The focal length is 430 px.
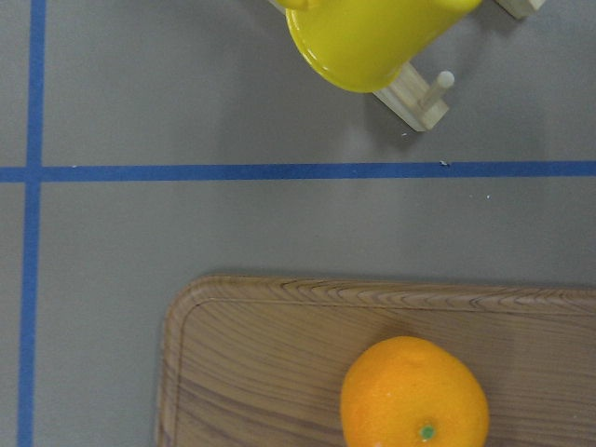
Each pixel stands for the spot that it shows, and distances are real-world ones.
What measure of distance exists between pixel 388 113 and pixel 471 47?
0.071m

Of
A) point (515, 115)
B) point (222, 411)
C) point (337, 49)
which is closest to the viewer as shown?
point (337, 49)

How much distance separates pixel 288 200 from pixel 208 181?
5.4 centimetres

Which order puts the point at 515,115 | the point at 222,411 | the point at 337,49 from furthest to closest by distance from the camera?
the point at 515,115 > the point at 222,411 > the point at 337,49

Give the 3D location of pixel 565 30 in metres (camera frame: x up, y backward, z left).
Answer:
(0.129, -0.284, -0.177)

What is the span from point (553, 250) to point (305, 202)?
0.537 ft

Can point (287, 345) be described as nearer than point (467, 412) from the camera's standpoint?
No

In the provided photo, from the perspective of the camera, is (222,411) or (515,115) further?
(515,115)

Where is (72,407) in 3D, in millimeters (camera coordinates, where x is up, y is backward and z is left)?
(-117, -276, 145)

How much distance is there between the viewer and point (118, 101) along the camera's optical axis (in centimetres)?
28.3

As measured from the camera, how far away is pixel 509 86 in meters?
0.283

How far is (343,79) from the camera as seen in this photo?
0.223 meters

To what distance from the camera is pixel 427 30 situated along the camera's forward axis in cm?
18.9

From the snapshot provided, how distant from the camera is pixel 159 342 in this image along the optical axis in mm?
277

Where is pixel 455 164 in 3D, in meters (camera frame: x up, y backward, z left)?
(0.040, -0.282, -0.103)

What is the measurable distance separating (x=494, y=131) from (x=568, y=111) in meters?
0.051

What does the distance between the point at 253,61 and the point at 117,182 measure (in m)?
0.119

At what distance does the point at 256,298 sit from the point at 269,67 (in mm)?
150

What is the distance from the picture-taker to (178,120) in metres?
0.283

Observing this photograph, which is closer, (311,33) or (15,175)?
(311,33)

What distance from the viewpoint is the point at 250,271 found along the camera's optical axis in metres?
0.279

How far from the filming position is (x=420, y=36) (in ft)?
0.635

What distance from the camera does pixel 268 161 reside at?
0.282 metres
